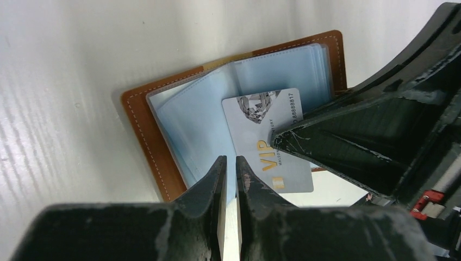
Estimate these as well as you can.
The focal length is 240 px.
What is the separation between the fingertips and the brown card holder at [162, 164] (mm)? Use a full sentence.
Distance from the claw tips to the brown card holder at [162, 164] is estimated at 45mm.
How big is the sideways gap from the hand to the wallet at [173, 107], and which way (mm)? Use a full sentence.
Measured left/right from the fingertips, the wallet at [173, 107] sits 36mm to the left.
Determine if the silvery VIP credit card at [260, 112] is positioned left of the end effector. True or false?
false
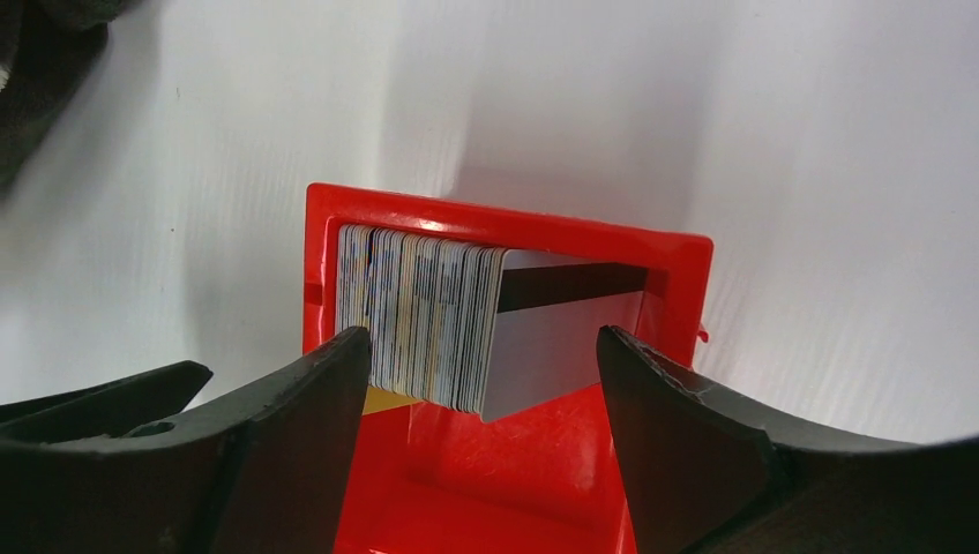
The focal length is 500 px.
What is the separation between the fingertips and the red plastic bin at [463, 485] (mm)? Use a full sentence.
Distance from the claw tips to the red plastic bin at [463, 485] is estimated at 133mm.
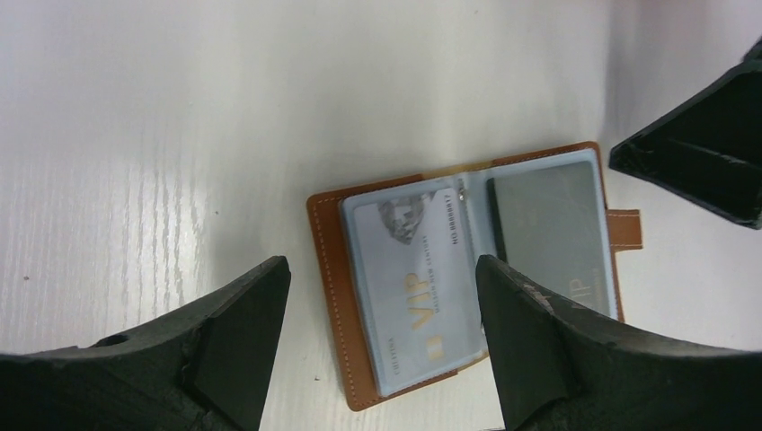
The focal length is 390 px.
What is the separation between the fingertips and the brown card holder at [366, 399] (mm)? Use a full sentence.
Distance from the claw tips to the brown card holder at [366, 399] is estimated at 79mm.
